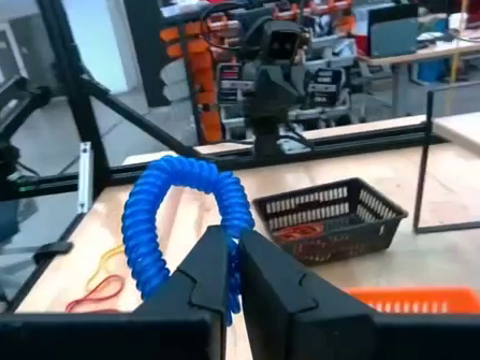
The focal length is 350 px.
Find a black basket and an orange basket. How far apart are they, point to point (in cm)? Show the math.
Black basket: pixel (303, 210), depth ≈ 49.2 cm
Orange basket: pixel (446, 299), depth ≈ 28.1 cm
Offset in the image plane ≈ 7.5 cm
Depth offset = 49.2 − 28.1 = 21.1 cm
Straight-line distance = √(offset in the image plane² + depth offset²) = √(7.5² + 21.1²) = 22.4 cm
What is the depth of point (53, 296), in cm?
46.8
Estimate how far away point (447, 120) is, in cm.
37.0
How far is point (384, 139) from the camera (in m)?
0.68
